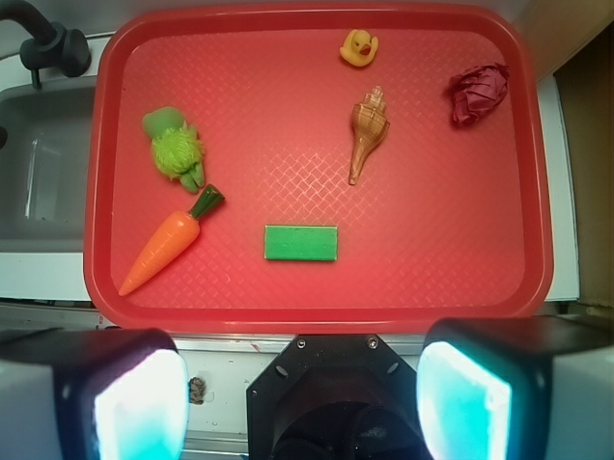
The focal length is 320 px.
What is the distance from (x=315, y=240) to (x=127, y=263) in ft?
0.540

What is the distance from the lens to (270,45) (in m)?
0.293

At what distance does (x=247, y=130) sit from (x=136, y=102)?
0.362 ft

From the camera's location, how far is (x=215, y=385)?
260 mm

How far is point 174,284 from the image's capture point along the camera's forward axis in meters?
0.265

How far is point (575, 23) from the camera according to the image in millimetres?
231

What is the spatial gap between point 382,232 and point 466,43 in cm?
20.1

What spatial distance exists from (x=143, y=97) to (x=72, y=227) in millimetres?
139

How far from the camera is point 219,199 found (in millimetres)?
266

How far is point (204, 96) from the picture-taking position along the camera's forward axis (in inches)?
11.26

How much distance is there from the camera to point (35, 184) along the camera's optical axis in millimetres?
284

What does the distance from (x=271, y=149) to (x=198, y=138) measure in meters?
0.067

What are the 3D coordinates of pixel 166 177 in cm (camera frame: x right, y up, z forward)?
(-12.5, 4.7, 27.8)

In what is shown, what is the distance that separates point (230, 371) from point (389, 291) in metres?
0.150

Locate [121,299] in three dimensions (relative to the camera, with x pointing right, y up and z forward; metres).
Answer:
(-0.159, -0.059, 0.260)

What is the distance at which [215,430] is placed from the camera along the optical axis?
0.256 meters

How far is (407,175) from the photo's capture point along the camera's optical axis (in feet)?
0.919

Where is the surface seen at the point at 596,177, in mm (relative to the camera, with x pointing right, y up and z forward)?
(251, 45, 262)
